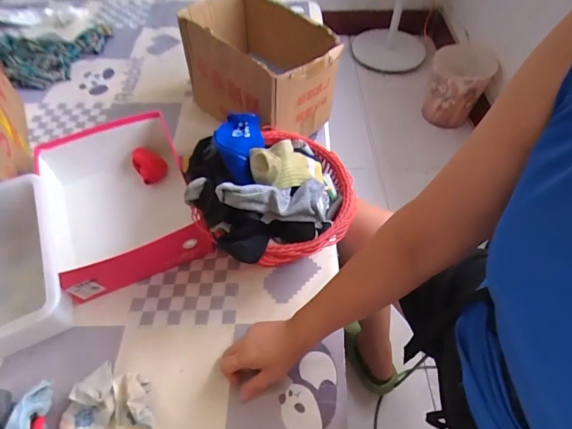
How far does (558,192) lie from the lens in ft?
0.79

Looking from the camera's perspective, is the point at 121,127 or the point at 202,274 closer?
the point at 202,274

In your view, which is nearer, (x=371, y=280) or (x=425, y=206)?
(x=425, y=206)

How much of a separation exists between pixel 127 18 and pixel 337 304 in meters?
1.19

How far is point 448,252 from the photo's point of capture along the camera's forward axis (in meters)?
0.41

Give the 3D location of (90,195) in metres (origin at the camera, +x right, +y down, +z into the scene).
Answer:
(-0.390, -0.038, 0.739)

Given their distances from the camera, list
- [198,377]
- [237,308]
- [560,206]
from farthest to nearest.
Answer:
1. [237,308]
2. [198,377]
3. [560,206]

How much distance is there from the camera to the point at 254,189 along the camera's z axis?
509mm

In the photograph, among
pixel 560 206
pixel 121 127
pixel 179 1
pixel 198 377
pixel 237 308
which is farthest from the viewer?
pixel 179 1

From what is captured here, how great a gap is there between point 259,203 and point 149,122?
1.174 feet

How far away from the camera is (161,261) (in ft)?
2.01

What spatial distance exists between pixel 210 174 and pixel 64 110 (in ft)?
1.87

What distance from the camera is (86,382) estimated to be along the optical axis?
513 millimetres

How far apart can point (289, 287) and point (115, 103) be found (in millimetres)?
672

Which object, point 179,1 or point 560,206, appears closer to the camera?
point 560,206

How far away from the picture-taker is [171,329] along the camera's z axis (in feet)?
1.93

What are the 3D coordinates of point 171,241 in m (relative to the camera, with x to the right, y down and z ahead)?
(-0.183, 0.043, 0.592)

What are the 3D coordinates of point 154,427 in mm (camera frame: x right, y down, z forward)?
(-179, 291, 505)

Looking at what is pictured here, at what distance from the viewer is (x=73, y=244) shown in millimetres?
704

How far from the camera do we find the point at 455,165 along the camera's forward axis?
1.244ft

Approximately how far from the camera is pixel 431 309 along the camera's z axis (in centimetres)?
54.5

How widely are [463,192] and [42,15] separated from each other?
4.329 feet

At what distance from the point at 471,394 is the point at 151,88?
36.69 inches
